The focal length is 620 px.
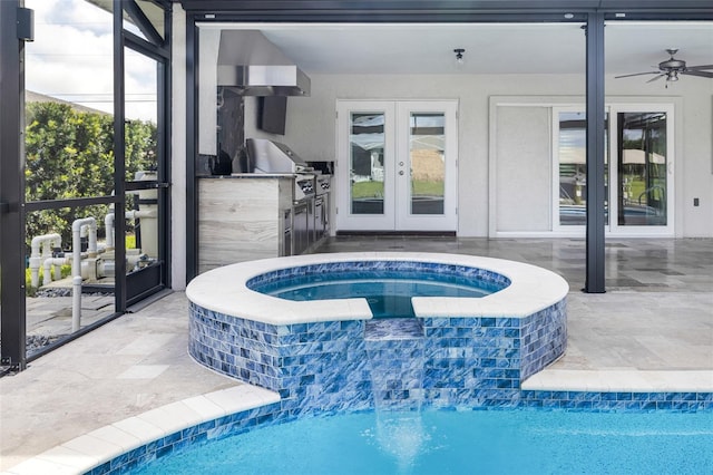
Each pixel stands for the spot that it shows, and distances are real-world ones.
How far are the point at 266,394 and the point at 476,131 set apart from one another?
7.69 meters

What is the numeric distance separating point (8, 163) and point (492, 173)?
765cm

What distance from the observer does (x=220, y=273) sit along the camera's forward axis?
3902 mm

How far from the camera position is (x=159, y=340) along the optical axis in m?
3.57

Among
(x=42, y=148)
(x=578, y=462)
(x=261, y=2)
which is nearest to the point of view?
(x=578, y=462)

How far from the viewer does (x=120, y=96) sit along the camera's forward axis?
161 inches

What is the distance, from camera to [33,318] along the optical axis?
414 centimetres

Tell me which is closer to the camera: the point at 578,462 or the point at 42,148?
the point at 578,462

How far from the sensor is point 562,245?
8.54m

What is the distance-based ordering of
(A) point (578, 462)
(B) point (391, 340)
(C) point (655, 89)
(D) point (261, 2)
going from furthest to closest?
(C) point (655, 89) → (D) point (261, 2) → (B) point (391, 340) → (A) point (578, 462)

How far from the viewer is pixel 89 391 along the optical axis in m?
2.68

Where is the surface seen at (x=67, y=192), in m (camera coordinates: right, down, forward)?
(-1.96, -0.31, 4.19)

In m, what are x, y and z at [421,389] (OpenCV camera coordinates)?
(0.29, 0.69, 2.79)

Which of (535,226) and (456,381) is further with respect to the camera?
(535,226)

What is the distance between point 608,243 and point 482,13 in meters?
5.02

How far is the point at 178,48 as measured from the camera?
5188 millimetres

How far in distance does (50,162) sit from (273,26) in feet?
6.99

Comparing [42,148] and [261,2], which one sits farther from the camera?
[261,2]

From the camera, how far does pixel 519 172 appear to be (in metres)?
9.73

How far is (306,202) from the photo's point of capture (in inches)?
270

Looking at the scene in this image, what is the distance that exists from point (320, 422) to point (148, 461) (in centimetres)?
75

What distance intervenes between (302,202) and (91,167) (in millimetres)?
2467

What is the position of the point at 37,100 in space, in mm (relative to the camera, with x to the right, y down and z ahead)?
(-1989, -850, 3857)
